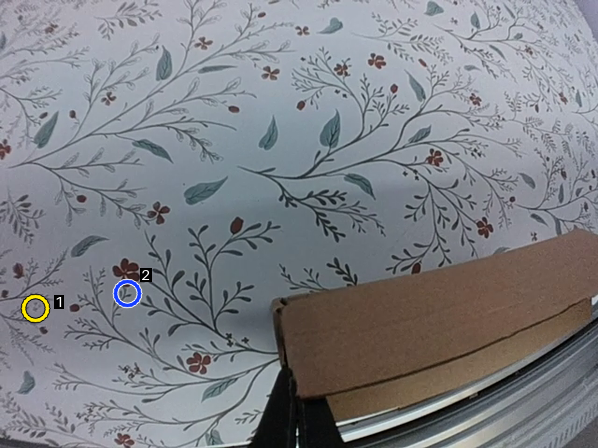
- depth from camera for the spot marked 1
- 175 mm
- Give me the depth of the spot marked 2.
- 190 mm
